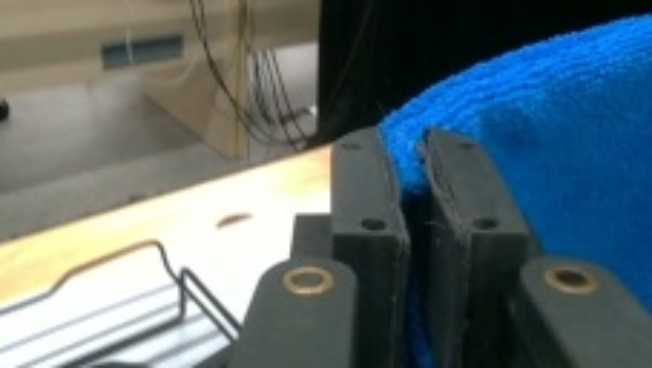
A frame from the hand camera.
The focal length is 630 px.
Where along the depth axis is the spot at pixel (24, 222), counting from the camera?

around 151.6 centimeters

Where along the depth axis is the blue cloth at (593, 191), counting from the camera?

around 15.2 centimeters

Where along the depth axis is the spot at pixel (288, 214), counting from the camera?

around 55.1 centimeters

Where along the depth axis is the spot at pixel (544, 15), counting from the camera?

around 137.2 centimeters

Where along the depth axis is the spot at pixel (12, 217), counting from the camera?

around 152.5 centimeters

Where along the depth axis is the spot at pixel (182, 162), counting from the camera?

around 181.6 centimeters

